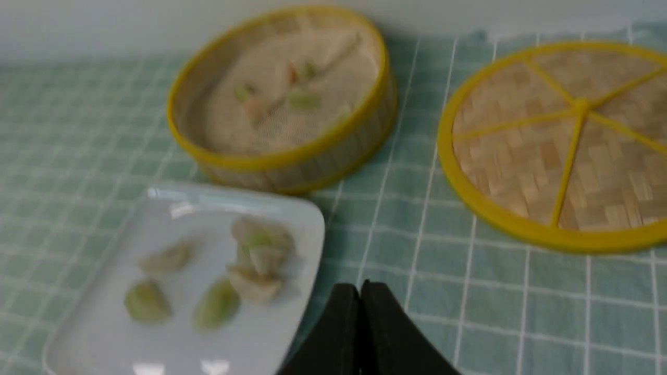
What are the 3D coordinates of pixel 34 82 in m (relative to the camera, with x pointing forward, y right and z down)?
(0.780, -0.509, -0.188)

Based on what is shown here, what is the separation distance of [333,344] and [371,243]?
1.206 feet

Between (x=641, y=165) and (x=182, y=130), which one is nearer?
(x=641, y=165)

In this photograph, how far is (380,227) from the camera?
0.46 metres

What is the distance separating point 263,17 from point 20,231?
401mm

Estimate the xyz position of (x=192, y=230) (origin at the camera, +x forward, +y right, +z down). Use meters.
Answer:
(0.506, -0.162, 0.037)

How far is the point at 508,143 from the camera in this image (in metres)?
0.45

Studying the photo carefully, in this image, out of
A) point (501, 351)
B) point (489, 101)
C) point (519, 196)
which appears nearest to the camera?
point (501, 351)

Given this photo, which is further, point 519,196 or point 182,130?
point 182,130

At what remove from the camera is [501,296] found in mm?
396

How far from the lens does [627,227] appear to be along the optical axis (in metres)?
0.38

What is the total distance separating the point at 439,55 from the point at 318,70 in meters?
0.15

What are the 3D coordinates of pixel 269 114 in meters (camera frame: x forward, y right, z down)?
(0.551, -0.087, -0.095)

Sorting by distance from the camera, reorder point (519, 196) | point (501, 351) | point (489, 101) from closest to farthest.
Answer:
point (501, 351), point (519, 196), point (489, 101)

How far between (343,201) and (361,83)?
14.6cm

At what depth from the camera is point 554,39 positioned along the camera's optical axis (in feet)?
1.80

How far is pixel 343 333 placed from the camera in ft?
0.29

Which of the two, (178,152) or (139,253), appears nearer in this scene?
(139,253)

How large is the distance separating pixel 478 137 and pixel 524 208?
8.9 centimetres

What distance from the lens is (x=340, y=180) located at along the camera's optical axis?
1.655ft

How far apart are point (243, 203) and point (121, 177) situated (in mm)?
192

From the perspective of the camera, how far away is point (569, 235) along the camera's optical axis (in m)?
0.39

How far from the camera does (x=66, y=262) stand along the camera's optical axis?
531 mm
